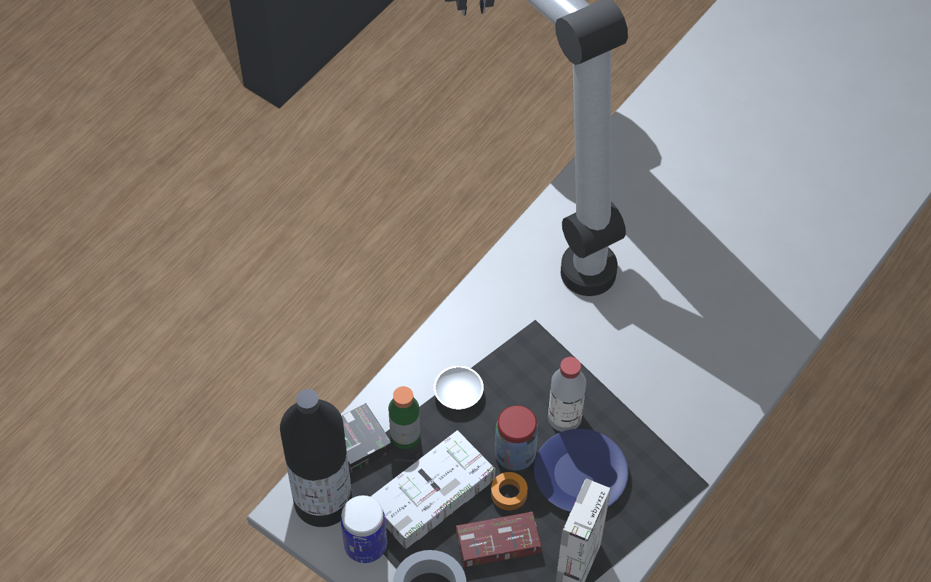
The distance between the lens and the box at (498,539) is 2.41 meters.
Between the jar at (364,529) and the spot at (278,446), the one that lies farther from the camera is the spot at (278,446).
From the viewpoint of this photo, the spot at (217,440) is 3.28 meters away.
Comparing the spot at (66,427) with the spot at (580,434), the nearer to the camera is the spot at (580,434).
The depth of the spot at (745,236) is 2.74 meters.
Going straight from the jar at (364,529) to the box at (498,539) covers 0.21 meters.
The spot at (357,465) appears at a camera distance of 2.48 meters.
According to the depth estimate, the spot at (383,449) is 2.49 meters from the camera.
